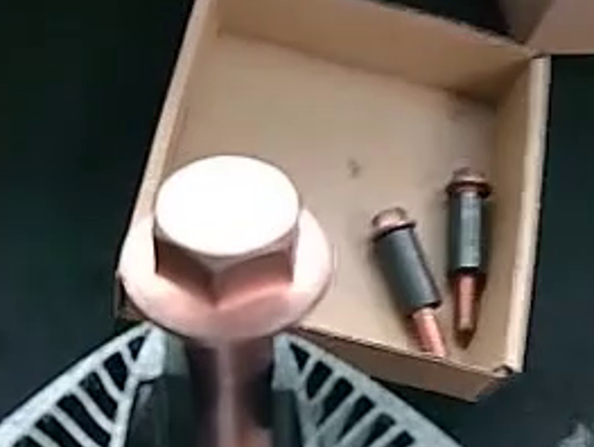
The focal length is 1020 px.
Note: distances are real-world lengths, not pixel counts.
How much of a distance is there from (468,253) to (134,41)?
170 millimetres

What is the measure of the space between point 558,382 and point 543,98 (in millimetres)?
124

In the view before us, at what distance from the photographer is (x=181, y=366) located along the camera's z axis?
124mm

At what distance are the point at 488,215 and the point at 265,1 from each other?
13.4 cm

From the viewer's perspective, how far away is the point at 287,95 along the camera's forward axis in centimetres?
44.8

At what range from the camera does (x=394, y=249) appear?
0.421 m

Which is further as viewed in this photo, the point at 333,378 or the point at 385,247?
the point at 385,247

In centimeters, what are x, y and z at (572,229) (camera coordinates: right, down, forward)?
(12.5, 0.3, 46.5)

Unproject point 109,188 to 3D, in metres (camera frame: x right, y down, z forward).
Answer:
(-0.075, -0.014, 0.410)

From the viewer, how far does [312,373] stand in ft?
0.402

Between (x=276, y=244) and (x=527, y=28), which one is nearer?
(x=276, y=244)

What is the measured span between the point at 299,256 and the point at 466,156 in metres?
0.360

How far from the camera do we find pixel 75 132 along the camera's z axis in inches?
16.41

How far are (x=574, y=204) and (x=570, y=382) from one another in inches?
3.46

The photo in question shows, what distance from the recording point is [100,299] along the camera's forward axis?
1.274 feet

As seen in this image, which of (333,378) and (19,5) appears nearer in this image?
(333,378)

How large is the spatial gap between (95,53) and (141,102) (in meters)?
0.030

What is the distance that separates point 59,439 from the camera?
4.26 inches

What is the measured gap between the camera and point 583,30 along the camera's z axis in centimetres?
50.3

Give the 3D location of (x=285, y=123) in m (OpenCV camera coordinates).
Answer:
(-0.005, -0.043, 0.442)

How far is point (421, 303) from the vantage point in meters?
0.406
